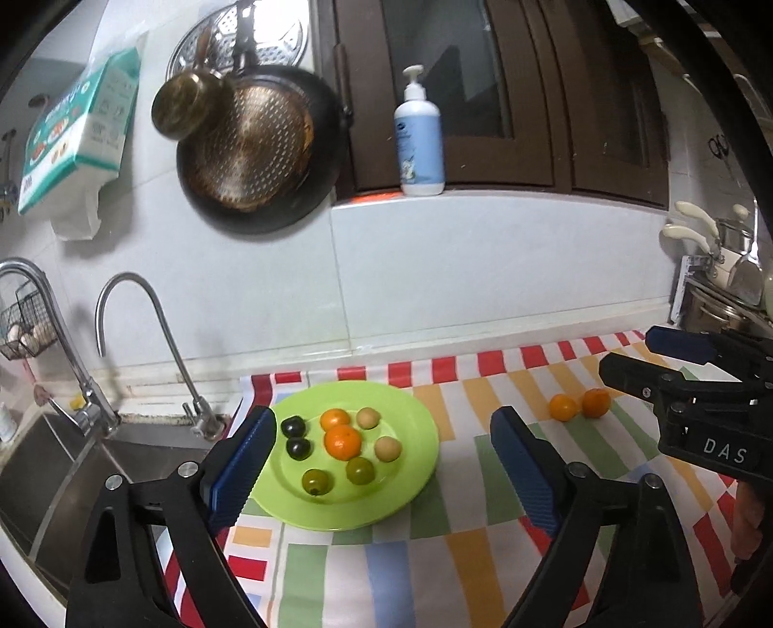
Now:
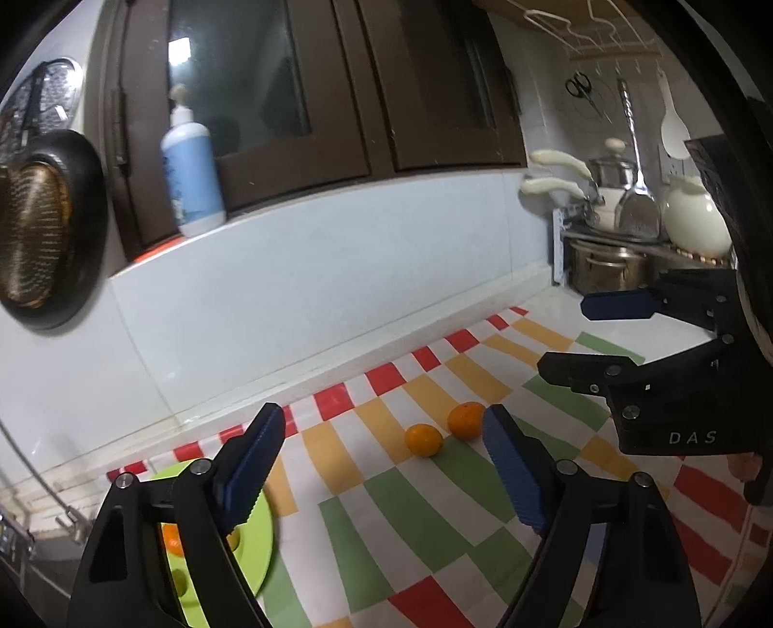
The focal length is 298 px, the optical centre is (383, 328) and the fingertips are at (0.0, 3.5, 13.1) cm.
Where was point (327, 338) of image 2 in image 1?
[500, 311]
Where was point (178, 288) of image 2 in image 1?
[395, 234]
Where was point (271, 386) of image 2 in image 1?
[444, 337]
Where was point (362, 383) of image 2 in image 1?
[516, 355]
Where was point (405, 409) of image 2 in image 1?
[548, 383]
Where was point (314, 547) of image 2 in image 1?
[466, 469]
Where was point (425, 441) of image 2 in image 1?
[565, 408]
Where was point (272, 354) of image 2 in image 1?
[455, 312]
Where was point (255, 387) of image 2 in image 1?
[430, 334]
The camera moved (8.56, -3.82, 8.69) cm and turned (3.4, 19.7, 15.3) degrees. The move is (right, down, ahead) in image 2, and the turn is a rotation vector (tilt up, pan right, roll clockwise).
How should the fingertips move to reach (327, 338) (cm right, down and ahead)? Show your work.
In image 1: (500, 311)
Lens distortion: too large to triangulate
Depth by eye ≈ 37.3 cm
Right of the camera ≈ -7.1 cm
Down from the camera ≈ 1.4 cm
Offset = (right, down, depth) − fingertips = (-7.1, 1.4, 37.3) − (0.0, 3.5, 13.1) = (-7.1, -2.1, 24.2) cm
Between the fingers? no
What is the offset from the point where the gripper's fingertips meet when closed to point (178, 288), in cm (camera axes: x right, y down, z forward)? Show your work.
In image 1: (395, 234)
Lens distortion: too large to triangulate
Depth by eye ≈ 26.3 cm
Right of the camera ≈ -22.1 cm
Down from the camera ≈ -4.3 cm
Offset = (right, down, depth) − fingertips = (-22.1, -4.3, 26.3) − (0.0, 3.5, 13.1) = (-22.1, -7.8, 13.2) cm
Between the fingers? no
